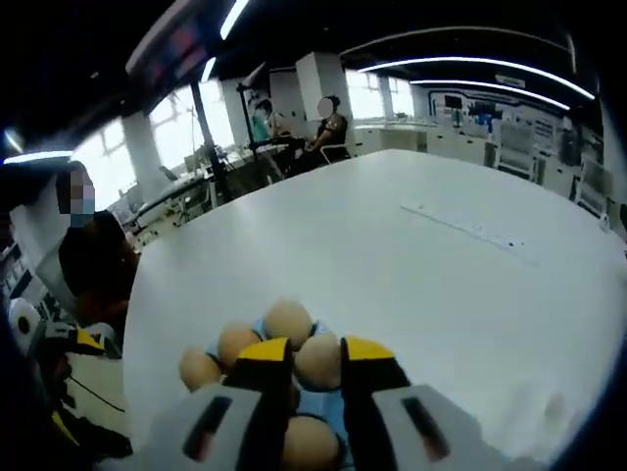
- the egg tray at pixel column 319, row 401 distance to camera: 11 centimetres.
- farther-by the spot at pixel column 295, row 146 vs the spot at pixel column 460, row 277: 220 centimetres.
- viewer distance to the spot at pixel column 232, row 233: 44 centimetres.
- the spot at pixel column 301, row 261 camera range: 31 centimetres.
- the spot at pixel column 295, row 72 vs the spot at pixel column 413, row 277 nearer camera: The spot at pixel column 413, row 277.
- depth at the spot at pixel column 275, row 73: 353 centimetres.
